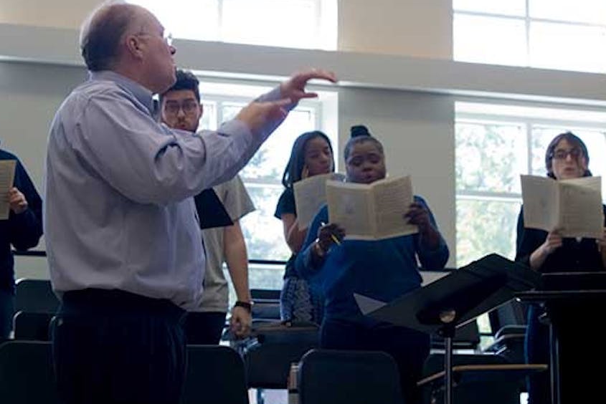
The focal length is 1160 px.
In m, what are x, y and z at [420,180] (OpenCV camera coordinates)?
(0.91, -0.16, 8.94)

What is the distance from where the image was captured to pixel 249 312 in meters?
4.11

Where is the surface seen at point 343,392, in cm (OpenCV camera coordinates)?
(14, 67, 405)

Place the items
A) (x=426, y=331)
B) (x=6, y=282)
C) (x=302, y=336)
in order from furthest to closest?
(x=302, y=336), (x=6, y=282), (x=426, y=331)

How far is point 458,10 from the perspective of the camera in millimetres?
9557

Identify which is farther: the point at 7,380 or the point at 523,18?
the point at 523,18

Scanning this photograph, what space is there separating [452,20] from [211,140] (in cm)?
711

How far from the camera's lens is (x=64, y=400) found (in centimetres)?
235

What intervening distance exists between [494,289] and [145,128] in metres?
1.15

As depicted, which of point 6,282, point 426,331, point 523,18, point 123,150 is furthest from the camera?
point 523,18

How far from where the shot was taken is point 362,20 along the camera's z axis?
892 cm

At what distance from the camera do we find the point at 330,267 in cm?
417

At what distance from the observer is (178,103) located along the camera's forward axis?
402 cm

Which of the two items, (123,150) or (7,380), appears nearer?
(123,150)

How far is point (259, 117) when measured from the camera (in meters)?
2.39

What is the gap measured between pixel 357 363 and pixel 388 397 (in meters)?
0.19

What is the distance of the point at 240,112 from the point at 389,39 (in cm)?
669

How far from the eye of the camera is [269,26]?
918 cm

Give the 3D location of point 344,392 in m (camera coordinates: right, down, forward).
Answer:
(0.15, 0.67, 4.06)

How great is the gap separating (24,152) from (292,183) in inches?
149

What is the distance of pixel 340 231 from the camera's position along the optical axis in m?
4.03

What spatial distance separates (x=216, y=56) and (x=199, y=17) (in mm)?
732

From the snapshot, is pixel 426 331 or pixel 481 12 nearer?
pixel 426 331
